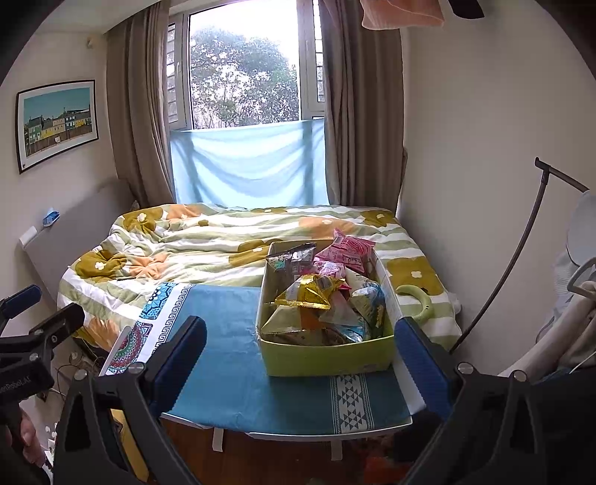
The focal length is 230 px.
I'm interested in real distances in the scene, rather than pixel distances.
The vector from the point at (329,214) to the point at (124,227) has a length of 1239 millimeters.
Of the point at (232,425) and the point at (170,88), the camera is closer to the point at (232,425).
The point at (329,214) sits 1336 millimeters from the camera.
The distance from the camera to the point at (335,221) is 1172 millimeters.
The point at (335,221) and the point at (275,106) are 948 millimeters apart.
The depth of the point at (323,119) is 1364 millimeters.
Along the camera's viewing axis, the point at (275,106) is 1349 millimeters out.
